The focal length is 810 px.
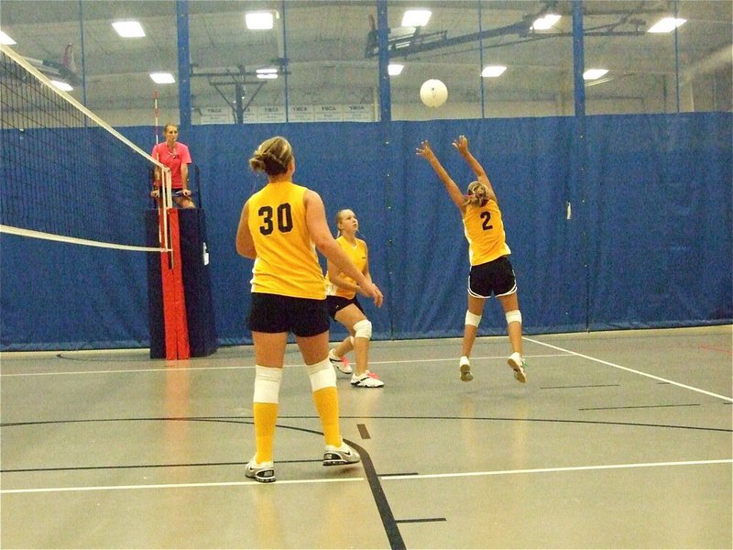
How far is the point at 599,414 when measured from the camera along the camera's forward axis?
17.9 feet

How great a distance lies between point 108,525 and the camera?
3.31 meters

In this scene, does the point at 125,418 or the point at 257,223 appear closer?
the point at 257,223

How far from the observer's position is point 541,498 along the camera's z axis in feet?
11.6

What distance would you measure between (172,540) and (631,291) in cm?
947

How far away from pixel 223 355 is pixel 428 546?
7343 mm

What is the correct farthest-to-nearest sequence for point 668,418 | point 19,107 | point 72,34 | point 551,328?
1. point 19,107
2. point 72,34
3. point 551,328
4. point 668,418

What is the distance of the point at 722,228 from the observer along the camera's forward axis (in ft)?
37.6

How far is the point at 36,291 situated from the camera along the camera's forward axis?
10.8 meters

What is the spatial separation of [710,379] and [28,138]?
8.82 metres

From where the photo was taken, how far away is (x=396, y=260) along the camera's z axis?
1120 cm

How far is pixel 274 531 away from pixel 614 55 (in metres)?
17.6

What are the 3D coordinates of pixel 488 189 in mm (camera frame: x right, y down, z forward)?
(1034, -724, 6859)

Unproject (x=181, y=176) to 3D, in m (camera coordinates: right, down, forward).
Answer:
(-2.31, -1.23, 10.17)

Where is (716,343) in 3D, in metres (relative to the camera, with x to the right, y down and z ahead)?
(4.14, 0.81, 9.58)

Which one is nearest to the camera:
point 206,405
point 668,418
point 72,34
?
point 668,418

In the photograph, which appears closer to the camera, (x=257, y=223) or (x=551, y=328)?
(x=257, y=223)

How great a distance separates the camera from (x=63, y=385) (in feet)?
25.3

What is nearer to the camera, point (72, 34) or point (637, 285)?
point (637, 285)

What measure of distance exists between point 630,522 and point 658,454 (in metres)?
1.27

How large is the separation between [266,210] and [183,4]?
826 centimetres

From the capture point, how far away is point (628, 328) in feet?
37.4

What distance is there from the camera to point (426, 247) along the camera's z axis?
11.2m
